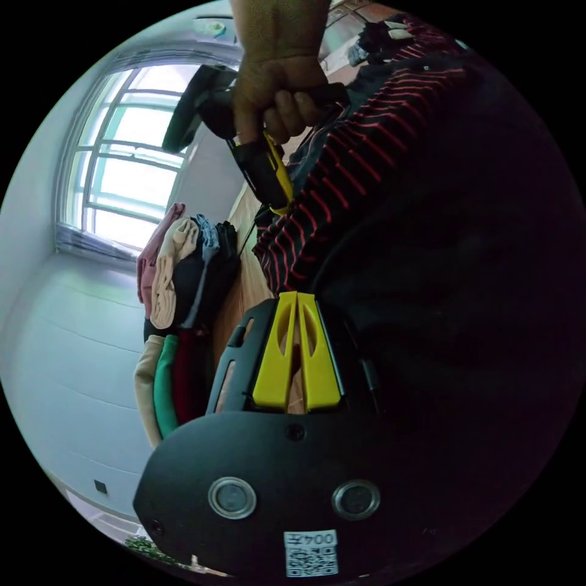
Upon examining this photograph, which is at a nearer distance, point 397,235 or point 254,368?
point 254,368

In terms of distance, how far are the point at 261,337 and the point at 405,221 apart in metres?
0.120

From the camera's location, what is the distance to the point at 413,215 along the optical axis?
9.4cm

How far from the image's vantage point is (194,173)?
1331mm

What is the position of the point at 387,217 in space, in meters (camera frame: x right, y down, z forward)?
(0.068, -0.062, 0.110)

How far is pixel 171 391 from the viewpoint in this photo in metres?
0.357

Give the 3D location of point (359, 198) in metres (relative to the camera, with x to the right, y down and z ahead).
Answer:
(0.057, -0.091, 0.133)

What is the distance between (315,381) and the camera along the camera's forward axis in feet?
0.222

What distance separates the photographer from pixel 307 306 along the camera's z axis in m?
0.111

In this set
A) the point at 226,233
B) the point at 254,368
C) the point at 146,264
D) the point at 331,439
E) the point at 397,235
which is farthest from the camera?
the point at 226,233

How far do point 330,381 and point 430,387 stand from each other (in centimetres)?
5.8

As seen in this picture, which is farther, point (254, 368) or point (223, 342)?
point (223, 342)

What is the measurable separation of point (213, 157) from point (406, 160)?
6.635 ft

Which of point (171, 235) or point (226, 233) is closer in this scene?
point (171, 235)

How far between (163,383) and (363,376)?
0.532 m

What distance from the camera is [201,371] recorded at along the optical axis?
0.466 meters

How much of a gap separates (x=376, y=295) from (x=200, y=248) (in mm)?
466

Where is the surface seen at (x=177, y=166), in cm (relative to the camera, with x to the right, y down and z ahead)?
(-131.3, -145.8, 127.8)

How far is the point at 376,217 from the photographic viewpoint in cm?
11.8

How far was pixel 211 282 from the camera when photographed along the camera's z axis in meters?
0.437

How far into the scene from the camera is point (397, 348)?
8.9 cm

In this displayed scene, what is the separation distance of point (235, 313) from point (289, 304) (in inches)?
12.26

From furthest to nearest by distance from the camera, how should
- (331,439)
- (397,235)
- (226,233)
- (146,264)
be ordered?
(226,233) → (146,264) → (397,235) → (331,439)
